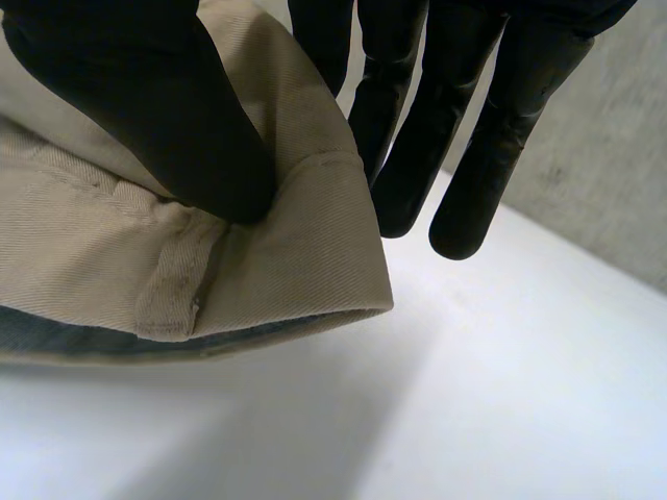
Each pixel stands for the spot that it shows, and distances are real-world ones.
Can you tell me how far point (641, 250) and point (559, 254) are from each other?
123 mm

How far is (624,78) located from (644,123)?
62 millimetres

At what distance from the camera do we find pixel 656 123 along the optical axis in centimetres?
50.8

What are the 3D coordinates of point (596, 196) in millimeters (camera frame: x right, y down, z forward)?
(369, -70, 563)

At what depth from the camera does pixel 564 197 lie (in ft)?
1.92

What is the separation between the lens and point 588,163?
21.93 inches

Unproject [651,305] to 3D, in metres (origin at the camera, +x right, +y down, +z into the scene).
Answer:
(0.395, 0.073, 0.498)

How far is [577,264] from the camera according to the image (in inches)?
20.91

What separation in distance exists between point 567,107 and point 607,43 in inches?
3.28

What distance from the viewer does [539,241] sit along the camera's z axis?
0.56m

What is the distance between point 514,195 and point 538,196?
0.03 m

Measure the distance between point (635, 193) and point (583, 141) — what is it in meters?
0.10

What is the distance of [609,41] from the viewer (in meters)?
0.51

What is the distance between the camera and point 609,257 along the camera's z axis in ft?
1.89

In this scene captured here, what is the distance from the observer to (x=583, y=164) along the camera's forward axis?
0.56 m

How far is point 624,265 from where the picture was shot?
0.57 metres

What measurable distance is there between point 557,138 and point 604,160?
6.8 cm

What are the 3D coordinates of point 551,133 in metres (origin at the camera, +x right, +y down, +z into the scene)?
(0.310, -0.158, 0.569)
